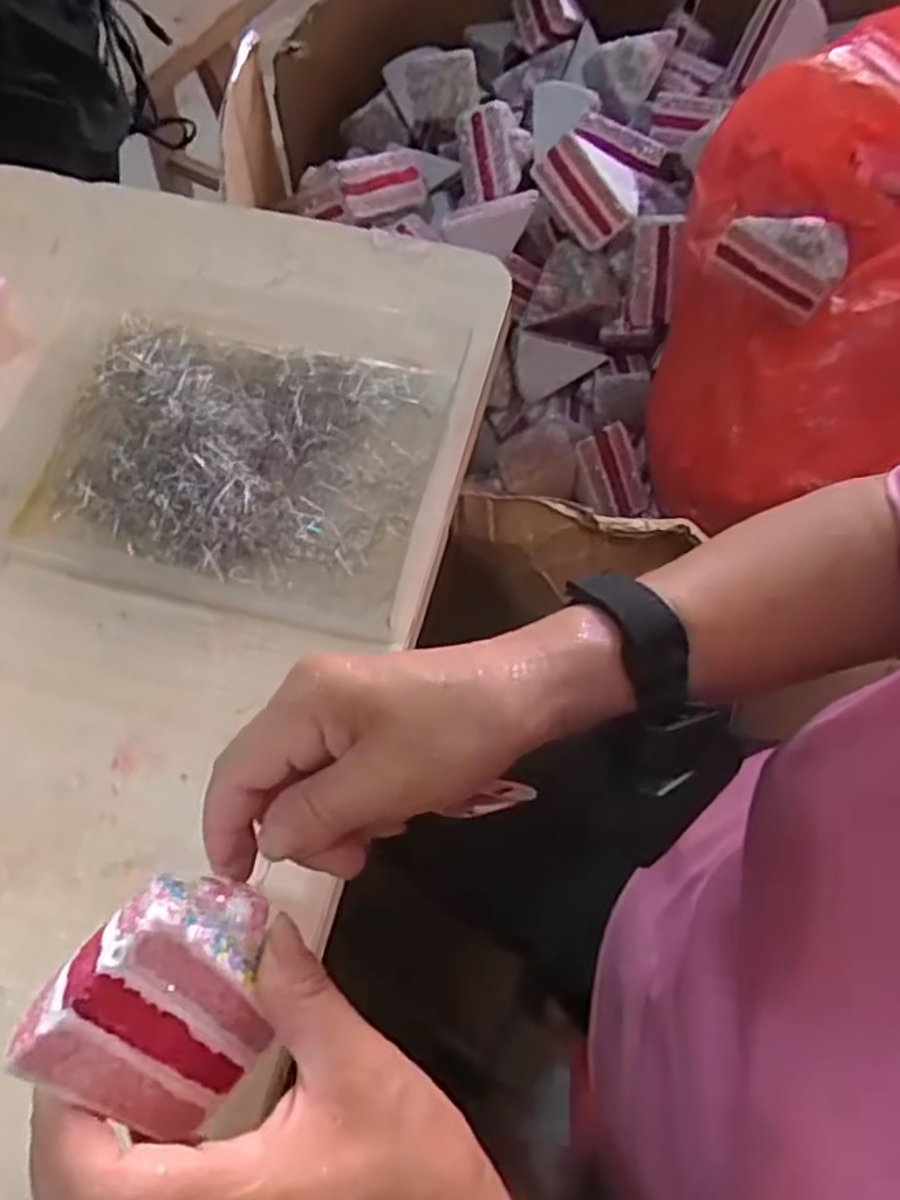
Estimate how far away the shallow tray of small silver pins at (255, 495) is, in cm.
41.9
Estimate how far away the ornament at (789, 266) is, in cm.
65.0
